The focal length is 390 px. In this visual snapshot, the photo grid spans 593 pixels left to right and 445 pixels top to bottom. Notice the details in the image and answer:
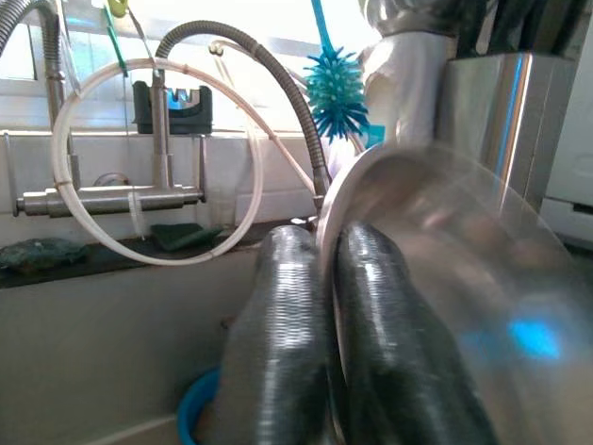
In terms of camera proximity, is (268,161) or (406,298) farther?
(268,161)

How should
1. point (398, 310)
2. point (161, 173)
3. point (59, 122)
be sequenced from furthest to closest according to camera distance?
1. point (161, 173)
2. point (59, 122)
3. point (398, 310)

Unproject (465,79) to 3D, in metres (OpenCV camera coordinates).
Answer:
(0.187, -0.158, 0.408)

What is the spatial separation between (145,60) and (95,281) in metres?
0.23

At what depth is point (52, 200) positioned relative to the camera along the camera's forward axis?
1.163 feet

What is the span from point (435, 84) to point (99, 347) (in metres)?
0.48

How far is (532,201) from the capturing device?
1.388 ft

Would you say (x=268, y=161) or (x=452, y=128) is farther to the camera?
(x=268, y=161)

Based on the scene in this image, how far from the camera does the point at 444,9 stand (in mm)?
421

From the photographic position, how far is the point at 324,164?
13.33 inches

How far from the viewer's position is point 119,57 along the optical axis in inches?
14.01

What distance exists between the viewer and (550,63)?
0.38 metres

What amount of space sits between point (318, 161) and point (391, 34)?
9.31 inches

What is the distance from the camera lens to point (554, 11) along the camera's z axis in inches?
15.12

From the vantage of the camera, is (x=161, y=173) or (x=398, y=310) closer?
(x=398, y=310)

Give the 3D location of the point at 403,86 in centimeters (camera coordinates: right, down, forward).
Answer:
(12.6, -16.2, 43.9)

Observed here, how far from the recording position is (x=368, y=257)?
78mm

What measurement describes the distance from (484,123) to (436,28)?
0.13m

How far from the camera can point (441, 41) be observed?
429mm

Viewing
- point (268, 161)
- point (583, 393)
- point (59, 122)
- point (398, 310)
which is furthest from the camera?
point (268, 161)

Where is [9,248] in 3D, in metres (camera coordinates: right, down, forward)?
(-0.283, 0.026, 0.366)

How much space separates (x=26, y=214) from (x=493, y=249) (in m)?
0.39

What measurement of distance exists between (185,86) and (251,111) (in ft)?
0.33
